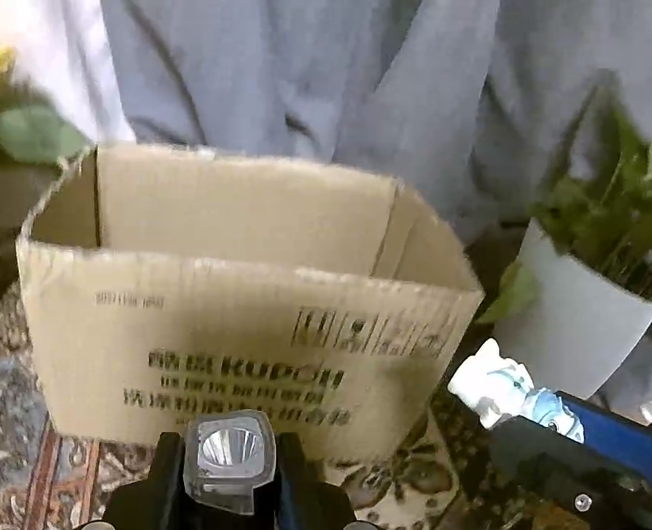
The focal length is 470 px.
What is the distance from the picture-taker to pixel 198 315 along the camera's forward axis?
0.209 meters

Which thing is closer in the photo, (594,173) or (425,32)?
(425,32)

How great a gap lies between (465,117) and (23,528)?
42.3cm

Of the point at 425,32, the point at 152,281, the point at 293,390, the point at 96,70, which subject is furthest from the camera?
the point at 96,70

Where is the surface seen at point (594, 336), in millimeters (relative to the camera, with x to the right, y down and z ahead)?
(211, 46, 315)

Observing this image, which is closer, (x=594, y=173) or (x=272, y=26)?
(x=272, y=26)

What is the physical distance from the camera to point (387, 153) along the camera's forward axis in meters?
0.373

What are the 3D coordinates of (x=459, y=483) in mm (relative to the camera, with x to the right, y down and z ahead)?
(104, 152, 304)

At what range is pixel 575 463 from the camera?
105 mm

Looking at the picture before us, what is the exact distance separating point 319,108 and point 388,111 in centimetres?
6.0

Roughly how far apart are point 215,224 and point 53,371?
0.165 meters

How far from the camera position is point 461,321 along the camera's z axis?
0.232m

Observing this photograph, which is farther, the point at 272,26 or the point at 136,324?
the point at 272,26

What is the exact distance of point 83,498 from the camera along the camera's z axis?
0.221 meters

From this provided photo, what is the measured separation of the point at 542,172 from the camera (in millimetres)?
434

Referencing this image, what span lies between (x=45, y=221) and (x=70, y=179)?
4.6 cm

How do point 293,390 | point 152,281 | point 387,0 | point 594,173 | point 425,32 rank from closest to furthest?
point 152,281 → point 293,390 → point 425,32 → point 387,0 → point 594,173

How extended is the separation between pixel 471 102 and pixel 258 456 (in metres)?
0.334

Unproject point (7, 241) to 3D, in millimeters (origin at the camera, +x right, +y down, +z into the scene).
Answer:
(-305, -32, 376)

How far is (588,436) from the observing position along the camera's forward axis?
5.23 inches

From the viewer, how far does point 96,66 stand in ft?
1.159

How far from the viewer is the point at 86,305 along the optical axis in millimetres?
197

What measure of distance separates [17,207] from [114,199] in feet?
0.459
